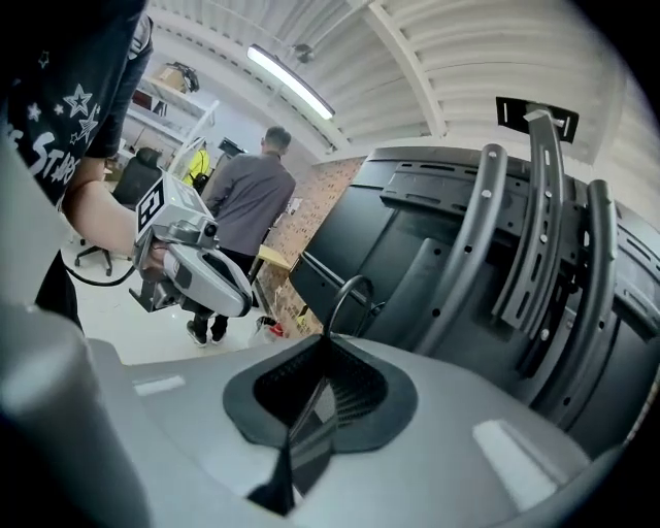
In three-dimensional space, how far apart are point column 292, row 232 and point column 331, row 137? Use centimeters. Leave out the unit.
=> 166.9
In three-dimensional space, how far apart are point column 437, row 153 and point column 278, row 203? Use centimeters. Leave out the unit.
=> 86.3
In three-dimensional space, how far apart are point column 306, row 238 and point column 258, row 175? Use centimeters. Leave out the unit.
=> 120.9
